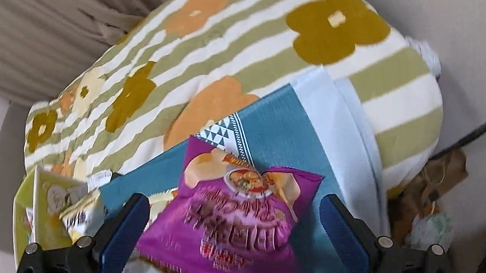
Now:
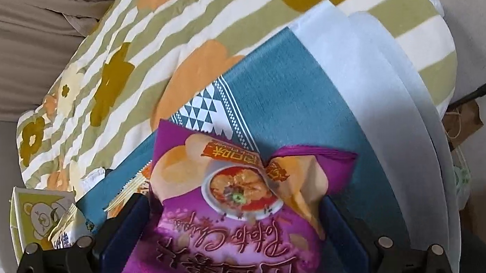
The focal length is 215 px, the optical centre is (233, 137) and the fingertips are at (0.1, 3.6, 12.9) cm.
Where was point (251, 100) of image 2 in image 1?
[255, 133]
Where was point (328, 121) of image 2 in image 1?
[306, 154]
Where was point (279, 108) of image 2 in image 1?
[274, 141]
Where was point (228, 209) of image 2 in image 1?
[240, 190]
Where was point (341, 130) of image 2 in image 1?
[314, 160]
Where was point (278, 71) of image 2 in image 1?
[277, 115]
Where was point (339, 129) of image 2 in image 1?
[313, 160]
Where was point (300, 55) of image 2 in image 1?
[294, 106]
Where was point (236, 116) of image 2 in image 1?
[243, 143]
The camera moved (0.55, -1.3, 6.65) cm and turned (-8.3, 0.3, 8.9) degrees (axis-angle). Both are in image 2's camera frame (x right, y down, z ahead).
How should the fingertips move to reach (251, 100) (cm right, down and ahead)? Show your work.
Same point in image 1: (255, 133)
Lens distortion: small
Without the rotation = (255, 133) rotated by (8.3, -0.3, -8.9) degrees = (251, 98)
Disparity in y = 98 − 100 = -2 px, too small to triangulate
Depth by eye ≈ 17.0 cm
Right of the camera = (x − centre x) × depth ÷ focal length = (251 − 233) × 17.0 ÷ 215 = 1.4 cm
Down from the camera = (y − centre y) × depth ÷ focal length = (100 − 137) × 17.0 ÷ 215 = -2.9 cm
From the fingertips = (right, down, depth) − fingertips = (1.4, -2.9, 17.0) − (0.1, 3.6, 12.9) = (1.3, -6.5, 4.1) cm
Between the fingers? no
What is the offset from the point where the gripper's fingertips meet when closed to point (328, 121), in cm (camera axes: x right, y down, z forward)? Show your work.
Same point in image 1: (306, 154)
Lens distortion: too large to triangulate
Depth by eye ≈ 13.6 cm
Right of the camera ≈ 6.5 cm
Down from the camera ≈ -1.1 cm
From the fingertips = (right, down, depth) − fingertips = (6.5, -1.1, 13.6) − (0.1, 3.6, 12.9) = (6.4, -4.7, 0.7) cm
Between the fingers? no
